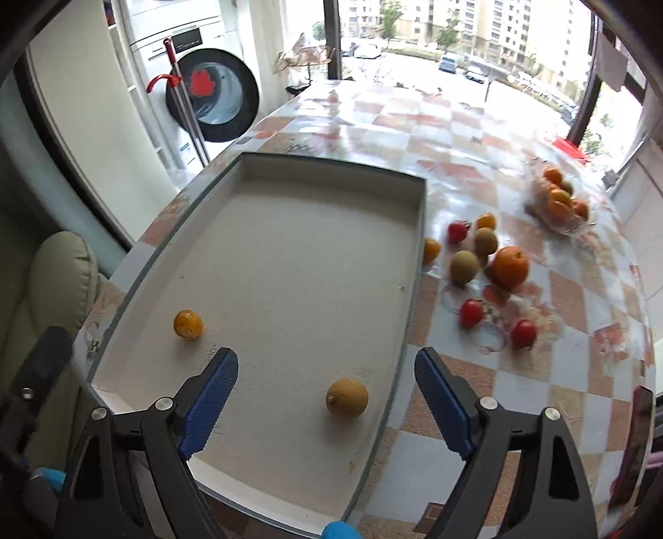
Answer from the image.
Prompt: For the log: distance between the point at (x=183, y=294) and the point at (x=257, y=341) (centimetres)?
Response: 8.7 cm

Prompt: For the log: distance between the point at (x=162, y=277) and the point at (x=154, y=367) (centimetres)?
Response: 9.0 cm

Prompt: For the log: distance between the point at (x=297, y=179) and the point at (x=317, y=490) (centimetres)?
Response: 29.1 cm

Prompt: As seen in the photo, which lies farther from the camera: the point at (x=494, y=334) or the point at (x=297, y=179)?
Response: The point at (x=297, y=179)

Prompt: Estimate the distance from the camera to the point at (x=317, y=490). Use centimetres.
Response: 12.6 cm

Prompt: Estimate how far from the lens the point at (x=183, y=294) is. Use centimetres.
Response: 20.3 cm

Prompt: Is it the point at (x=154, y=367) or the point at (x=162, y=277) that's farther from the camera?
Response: The point at (x=162, y=277)

